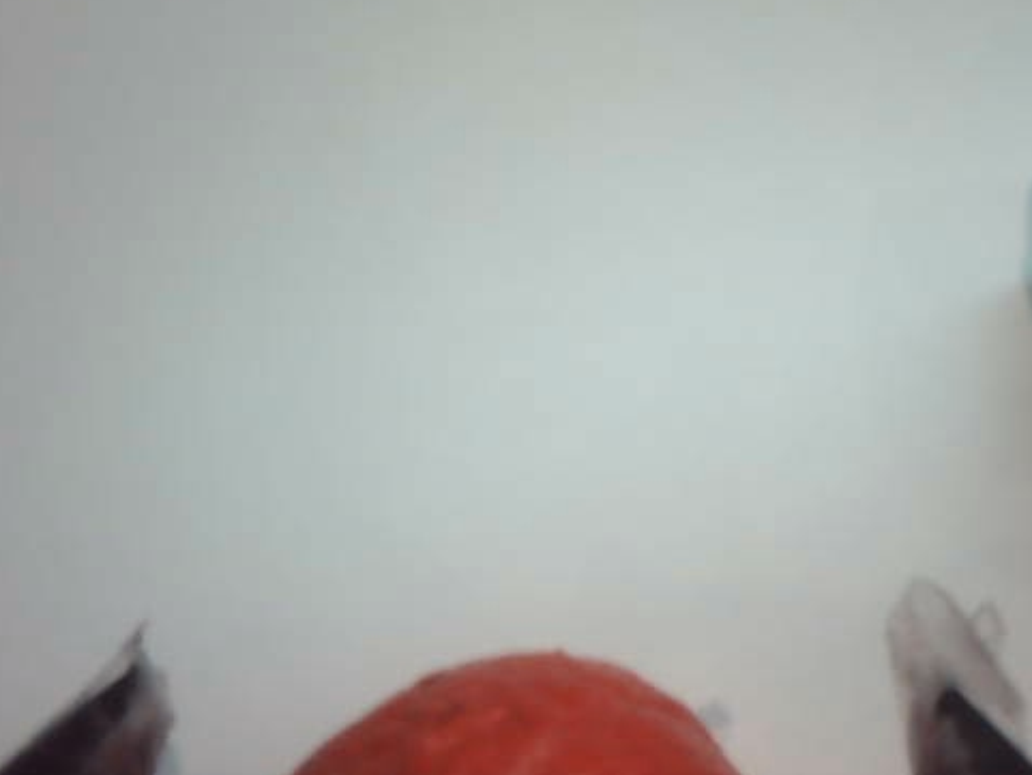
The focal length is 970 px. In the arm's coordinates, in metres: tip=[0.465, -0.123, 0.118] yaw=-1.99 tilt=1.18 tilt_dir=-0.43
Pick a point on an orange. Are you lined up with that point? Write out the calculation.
Orange: pixel (520, 748)
Going straight down, the gripper lands at: (528, 750)
Gap right in the image ~ 0.000 m
Gap up in the image ~ 0.000 m
Image right, in the arm's axes = (cos(yaw), sin(yaw)) = (cos(-1.99), sin(-1.99)) = (-0.407, -0.913)
Image up, in the arm's axes = (-sin(yaw), cos(yaw)) = (0.913, -0.407)
Move = gap right * image right + gap up * image up = 0.000 * (-0.407, -0.913) + 0.000 * (0.913, -0.407) = (0.000, 0.000) m
Goal = tip + move = (0.465, -0.123) + (0.000, 0.000) = (0.465, -0.123) m
Length of the move = sqrt(0.000**2 + 0.000**2) = 0.000 m
Lined up (within 0.02 m)? 0.000 < 0.02, so yes
